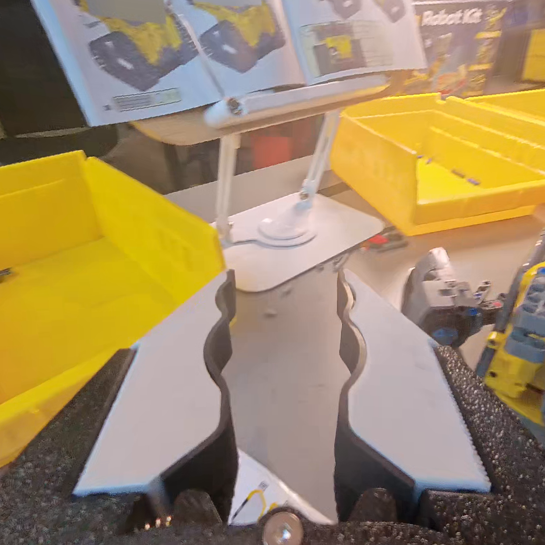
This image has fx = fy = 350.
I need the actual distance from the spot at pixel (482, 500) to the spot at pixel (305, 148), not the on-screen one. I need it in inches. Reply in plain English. roughly 41.0 inches
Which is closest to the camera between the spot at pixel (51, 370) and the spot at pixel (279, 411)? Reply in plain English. The spot at pixel (279, 411), it seems.
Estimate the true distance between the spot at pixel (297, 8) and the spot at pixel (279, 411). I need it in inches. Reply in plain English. Roughly 12.9 inches.
